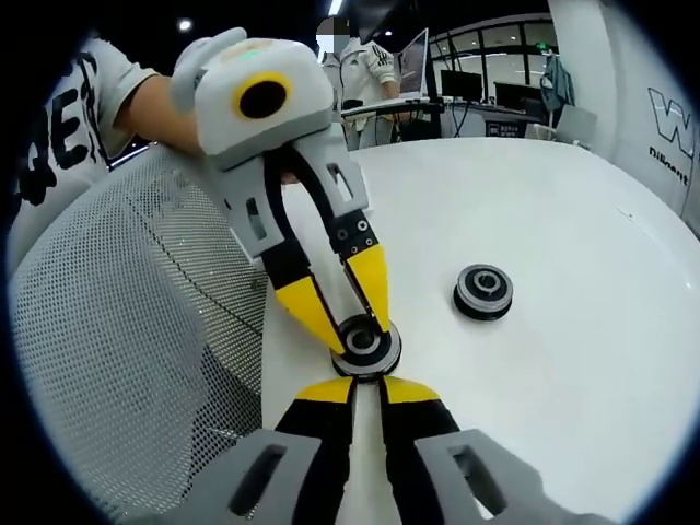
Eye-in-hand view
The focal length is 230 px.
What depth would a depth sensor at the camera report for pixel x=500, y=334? approx. 0.13 m
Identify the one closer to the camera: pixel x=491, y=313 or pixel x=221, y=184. pixel x=221, y=184
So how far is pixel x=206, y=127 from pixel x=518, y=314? approx. 0.21 m
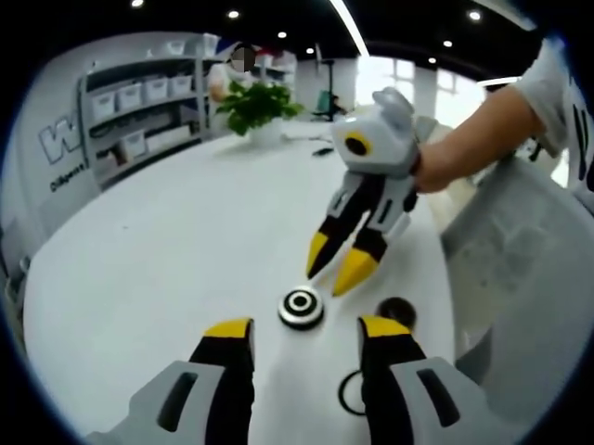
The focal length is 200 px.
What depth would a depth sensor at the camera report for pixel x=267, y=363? approx. 0.14 m
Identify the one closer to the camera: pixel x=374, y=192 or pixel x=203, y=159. pixel x=374, y=192
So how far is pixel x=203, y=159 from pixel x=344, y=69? approx. 4.62 m
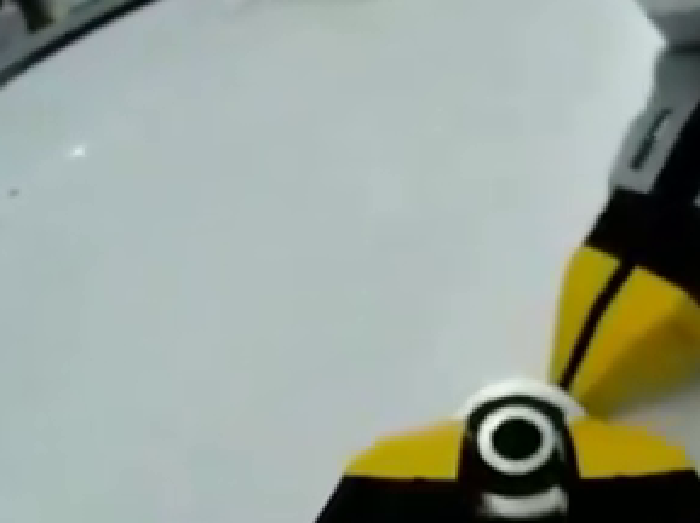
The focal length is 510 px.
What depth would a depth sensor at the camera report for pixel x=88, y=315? approx. 0.23 m
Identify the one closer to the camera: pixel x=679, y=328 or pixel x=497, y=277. pixel x=679, y=328
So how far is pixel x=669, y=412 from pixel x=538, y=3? approx. 0.43 m
